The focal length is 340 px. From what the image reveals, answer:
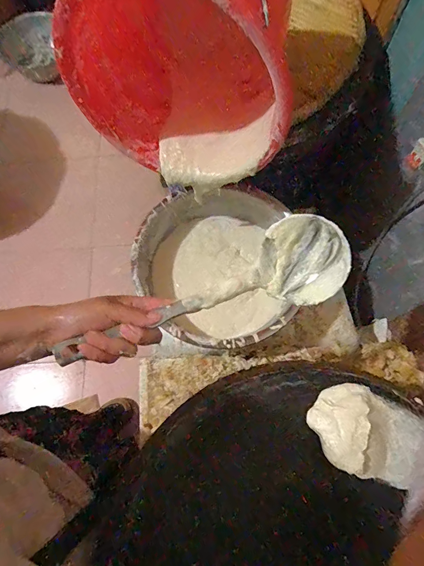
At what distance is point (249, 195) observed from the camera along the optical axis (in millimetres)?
874

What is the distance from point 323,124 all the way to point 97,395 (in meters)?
1.19

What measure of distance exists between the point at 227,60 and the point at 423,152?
0.40 meters

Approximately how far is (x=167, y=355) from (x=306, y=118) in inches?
24.85

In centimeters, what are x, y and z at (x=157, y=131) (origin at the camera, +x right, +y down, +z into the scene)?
(-11.0, -30.9, 69.3)

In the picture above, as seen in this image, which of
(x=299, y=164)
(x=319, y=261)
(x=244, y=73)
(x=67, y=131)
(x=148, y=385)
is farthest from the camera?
(x=299, y=164)

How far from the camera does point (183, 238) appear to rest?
2.865 feet

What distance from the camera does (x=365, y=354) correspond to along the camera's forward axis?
791 mm

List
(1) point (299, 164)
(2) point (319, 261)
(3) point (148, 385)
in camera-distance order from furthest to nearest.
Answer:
1. (1) point (299, 164)
2. (3) point (148, 385)
3. (2) point (319, 261)

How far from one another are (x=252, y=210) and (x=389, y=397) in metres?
0.57

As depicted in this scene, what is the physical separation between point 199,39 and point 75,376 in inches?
47.90

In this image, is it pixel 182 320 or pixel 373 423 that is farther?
pixel 182 320

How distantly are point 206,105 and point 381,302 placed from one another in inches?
26.72

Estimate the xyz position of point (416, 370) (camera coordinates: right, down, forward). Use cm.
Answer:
(46.4, 19.8, 77.4)

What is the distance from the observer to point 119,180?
710mm

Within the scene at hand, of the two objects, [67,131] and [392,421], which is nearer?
[392,421]

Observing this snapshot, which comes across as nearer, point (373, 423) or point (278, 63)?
point (373, 423)

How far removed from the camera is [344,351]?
0.80 meters

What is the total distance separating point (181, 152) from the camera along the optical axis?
2.305 feet

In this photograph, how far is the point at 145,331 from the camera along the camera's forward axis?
390mm

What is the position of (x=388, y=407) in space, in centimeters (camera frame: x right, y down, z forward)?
(24.5, 17.2, 47.2)

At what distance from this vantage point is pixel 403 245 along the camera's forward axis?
0.83 meters

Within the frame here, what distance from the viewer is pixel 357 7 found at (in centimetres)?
78.1
